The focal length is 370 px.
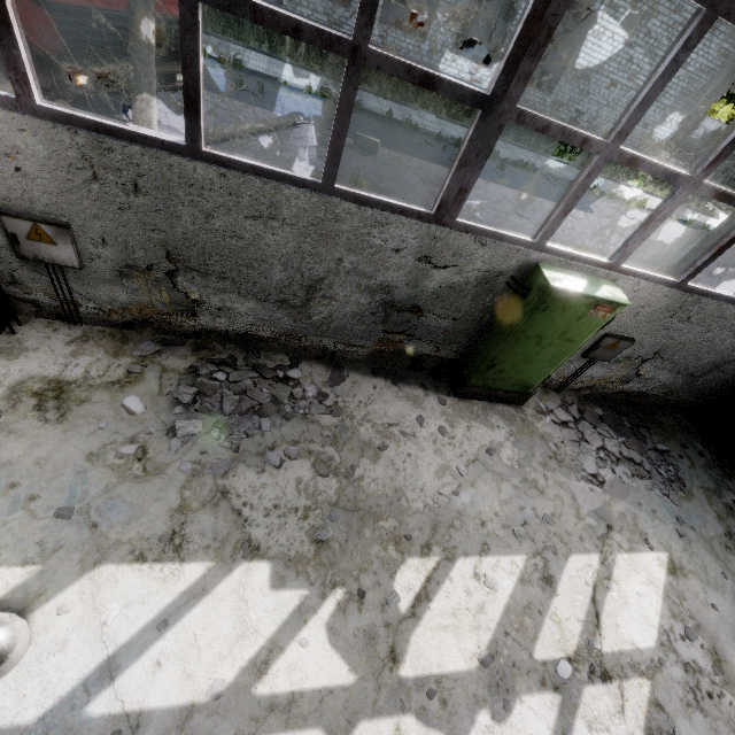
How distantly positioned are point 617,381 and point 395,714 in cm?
679

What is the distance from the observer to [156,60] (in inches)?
318

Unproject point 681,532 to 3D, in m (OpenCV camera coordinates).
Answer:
(5.09, 2.67, 5.96)

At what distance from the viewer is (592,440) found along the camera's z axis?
6.66 meters

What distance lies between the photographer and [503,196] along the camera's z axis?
14.0m

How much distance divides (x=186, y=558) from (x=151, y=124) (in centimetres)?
885

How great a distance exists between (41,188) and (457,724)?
6.67 meters

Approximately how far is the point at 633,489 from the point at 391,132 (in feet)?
48.2

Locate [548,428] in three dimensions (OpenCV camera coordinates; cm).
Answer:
(324, 110, 658)

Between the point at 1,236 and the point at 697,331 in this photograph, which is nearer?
the point at 1,236

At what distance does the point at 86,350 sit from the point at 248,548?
334 centimetres

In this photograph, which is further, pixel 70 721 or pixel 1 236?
pixel 1 236

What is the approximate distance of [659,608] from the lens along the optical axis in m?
5.03

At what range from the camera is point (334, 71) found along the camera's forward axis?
16.9 m

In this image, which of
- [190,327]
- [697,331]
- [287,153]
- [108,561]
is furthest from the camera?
[287,153]

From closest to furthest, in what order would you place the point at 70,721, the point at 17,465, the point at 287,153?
the point at 70,721 < the point at 17,465 < the point at 287,153

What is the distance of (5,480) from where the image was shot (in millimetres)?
3678

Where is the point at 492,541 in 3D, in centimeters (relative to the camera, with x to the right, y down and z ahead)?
(166, 231, 488)

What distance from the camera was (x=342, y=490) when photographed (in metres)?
4.69

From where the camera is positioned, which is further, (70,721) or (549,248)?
(549,248)

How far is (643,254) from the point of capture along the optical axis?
14875mm

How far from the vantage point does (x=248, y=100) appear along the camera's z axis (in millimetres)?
12195

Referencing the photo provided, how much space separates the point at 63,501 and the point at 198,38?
441cm
